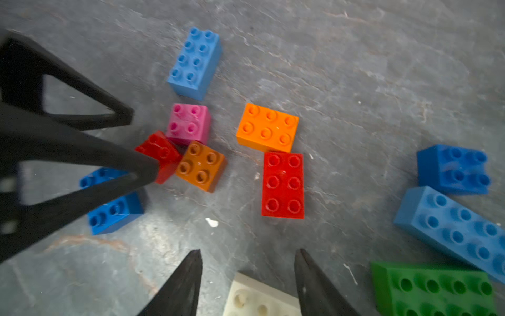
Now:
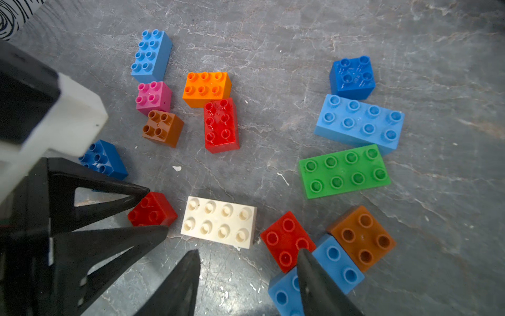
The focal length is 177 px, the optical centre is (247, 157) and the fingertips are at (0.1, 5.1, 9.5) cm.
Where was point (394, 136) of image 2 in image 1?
out of view
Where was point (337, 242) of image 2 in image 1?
out of view
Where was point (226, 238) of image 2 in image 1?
out of view
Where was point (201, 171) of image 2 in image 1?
[245, 235]
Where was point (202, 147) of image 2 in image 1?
[249, 203]
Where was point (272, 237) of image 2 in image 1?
out of view
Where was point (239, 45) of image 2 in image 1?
[308, 80]
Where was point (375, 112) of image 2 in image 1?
[491, 232]
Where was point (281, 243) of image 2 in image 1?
out of view
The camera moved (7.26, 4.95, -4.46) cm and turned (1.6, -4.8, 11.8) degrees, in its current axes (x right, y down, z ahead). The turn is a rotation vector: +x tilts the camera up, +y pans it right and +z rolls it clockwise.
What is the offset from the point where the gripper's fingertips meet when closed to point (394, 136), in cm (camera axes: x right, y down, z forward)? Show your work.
In image 1: out of view, so can't triangulate
Depth by eye ~ 14.1 cm
Right of the camera = (x - centre x) * depth / focal length = (394 - 247) * 14.1 / 177 = 11.7 cm
Down from the camera = (y - centre y) * depth / focal length = (136 - 157) * 14.1 / 177 = -1.7 cm
From the fingertips = (right, down, depth) - fingertips = (11.7, -1.7, 14.1) - (0.1, 5.1, 9.5) = (11.6, -6.8, 4.6) cm
Would the fingertips close on that exact spot? no
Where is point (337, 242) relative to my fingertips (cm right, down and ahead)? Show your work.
In image 1: out of view, so can't triangulate
Depth by eye ~ 13.2 cm
Right of the camera ~ 6.7 cm
Down from the camera ~ 5.9 cm
From the fingertips = (right, down, depth) - fingertips = (6.7, 5.9, 13.2) - (0.1, 5.1, 9.5) = (6.6, 0.8, 3.7) cm
Would the fingertips close on that exact spot? no
